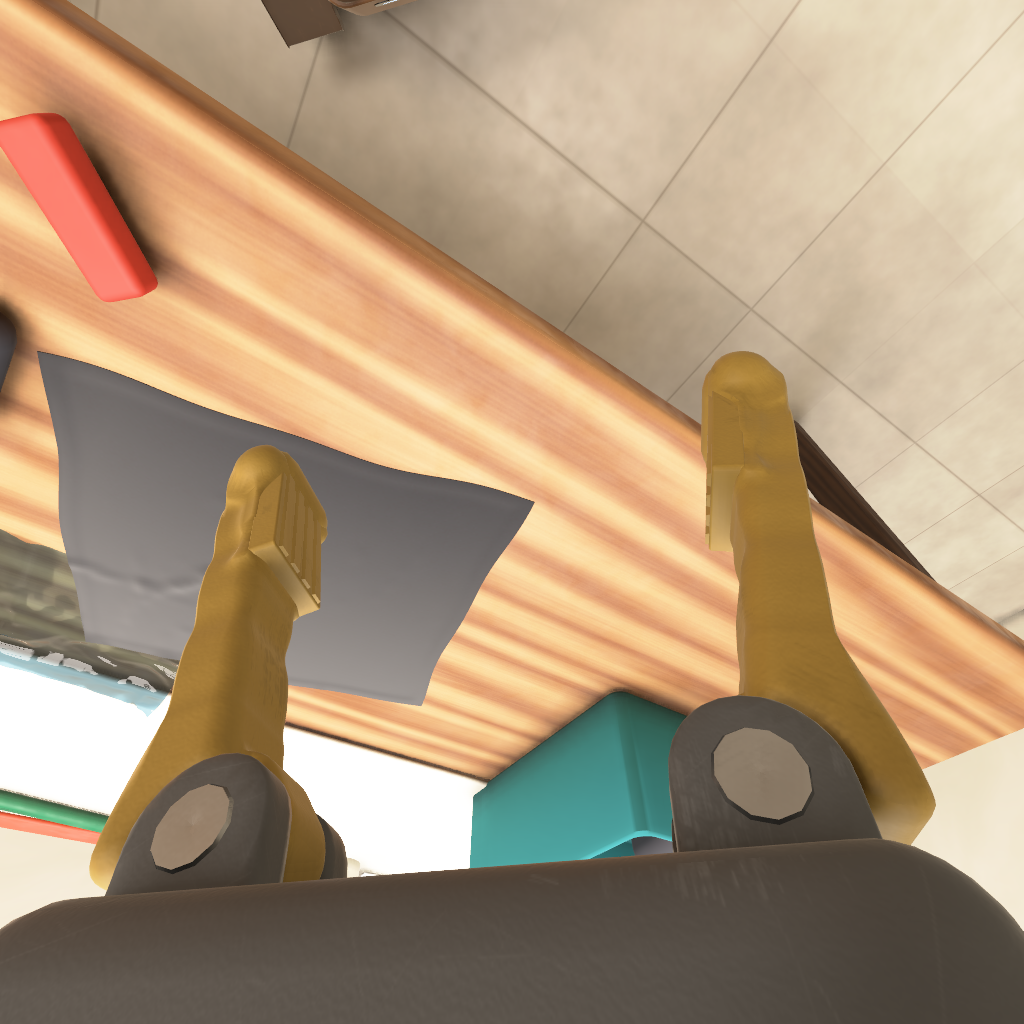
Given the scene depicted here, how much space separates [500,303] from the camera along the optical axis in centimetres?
36.1

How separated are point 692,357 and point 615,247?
11.73 inches

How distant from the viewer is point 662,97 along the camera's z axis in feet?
2.84

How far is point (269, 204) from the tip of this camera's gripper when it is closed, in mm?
285

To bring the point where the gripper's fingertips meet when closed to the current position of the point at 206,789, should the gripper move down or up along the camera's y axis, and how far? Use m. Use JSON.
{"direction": "down", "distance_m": 0.051}

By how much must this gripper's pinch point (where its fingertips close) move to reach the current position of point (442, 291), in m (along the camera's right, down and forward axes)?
(-0.043, -0.130, 0.211)

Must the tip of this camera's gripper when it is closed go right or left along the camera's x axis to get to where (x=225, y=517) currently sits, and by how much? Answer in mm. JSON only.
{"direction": "left", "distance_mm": 61}

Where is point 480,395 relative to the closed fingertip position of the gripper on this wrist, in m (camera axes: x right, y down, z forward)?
(-0.020, -0.072, 0.259)

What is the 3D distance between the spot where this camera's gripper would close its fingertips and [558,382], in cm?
26.7

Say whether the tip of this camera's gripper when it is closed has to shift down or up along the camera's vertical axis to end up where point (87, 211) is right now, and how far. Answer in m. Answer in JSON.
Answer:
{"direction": "up", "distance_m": 0.147}

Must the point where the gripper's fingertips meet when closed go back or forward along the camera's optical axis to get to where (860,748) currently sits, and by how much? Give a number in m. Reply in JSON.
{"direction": "back", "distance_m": 0.080}

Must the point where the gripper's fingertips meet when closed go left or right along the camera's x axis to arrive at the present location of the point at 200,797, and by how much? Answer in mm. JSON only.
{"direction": "left", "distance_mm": 34}

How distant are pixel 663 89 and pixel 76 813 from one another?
4.957ft

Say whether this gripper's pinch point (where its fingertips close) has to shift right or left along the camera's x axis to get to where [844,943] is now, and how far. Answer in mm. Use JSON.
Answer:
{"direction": "right", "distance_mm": 25}

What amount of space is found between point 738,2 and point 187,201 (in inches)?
36.85

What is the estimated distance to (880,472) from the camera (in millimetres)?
1346

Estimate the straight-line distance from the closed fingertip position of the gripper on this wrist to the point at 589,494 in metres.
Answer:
0.33

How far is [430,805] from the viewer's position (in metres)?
0.83

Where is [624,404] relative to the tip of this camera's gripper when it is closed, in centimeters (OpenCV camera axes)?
(9.0, -6.6, 26.4)

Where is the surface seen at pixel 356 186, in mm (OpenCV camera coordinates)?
(-283, -592, 943)
